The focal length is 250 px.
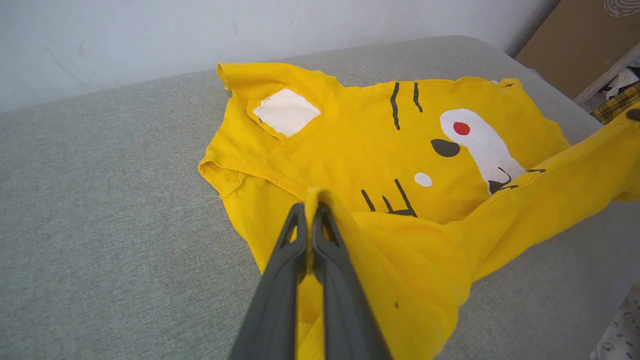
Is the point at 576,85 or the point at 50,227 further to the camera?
the point at 576,85

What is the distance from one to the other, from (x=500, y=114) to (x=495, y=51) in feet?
0.709

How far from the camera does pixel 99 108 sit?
0.878 feet

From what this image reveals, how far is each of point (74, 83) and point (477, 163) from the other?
1.938ft

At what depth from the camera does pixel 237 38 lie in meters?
0.438

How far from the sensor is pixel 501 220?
19.5cm

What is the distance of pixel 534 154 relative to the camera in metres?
0.296

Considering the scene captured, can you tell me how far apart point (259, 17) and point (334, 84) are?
0.242m

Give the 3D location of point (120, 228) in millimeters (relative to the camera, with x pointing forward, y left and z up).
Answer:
(184, 152, -43)

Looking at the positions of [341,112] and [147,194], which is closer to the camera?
[147,194]

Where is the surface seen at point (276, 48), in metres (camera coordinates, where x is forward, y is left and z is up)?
(0.490, 0.085, 0.250)

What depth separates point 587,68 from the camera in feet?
2.454

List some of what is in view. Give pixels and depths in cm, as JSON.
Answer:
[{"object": "brown cardboard sheet", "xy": [575, 40], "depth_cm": 74.6}]

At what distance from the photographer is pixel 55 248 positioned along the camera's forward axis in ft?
0.560

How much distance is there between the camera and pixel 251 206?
202mm

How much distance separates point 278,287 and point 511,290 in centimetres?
24.6

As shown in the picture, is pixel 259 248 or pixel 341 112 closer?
pixel 259 248

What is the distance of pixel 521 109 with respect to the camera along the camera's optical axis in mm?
333
